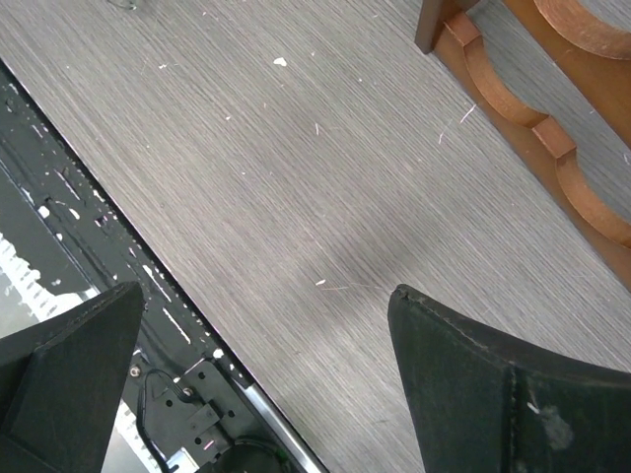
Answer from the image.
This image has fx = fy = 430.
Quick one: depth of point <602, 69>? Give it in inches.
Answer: 7.7in
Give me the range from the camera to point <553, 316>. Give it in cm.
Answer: 32.8cm
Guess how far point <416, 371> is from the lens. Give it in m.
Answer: 0.125m
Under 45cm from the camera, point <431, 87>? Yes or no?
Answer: yes
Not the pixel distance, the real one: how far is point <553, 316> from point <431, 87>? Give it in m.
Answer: 0.193m
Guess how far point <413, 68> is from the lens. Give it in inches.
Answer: 13.4in
